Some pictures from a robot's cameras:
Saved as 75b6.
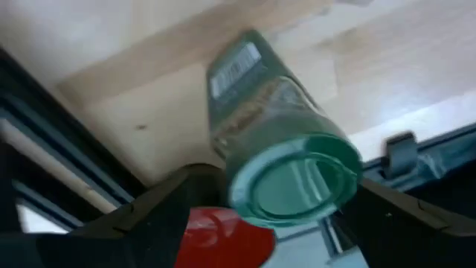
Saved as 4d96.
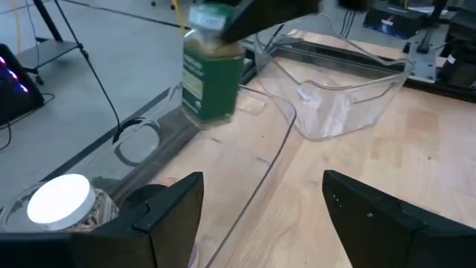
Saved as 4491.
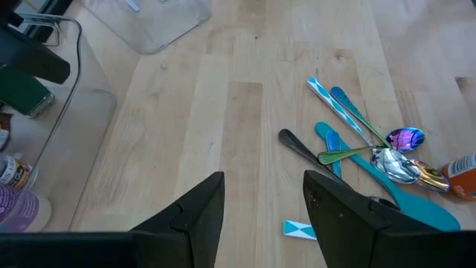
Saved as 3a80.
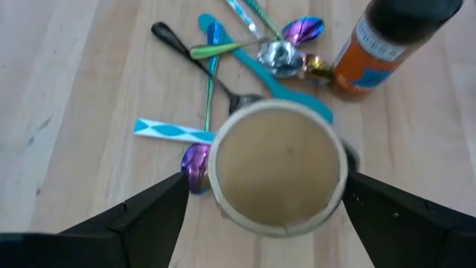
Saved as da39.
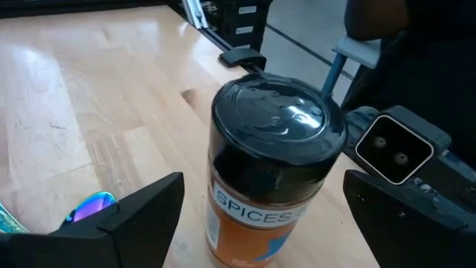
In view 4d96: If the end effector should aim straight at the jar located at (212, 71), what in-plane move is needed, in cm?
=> left by 3.4 and up by 3.7
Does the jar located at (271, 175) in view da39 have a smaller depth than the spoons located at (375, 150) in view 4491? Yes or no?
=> Yes
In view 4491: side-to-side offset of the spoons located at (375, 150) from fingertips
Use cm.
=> right by 15.3
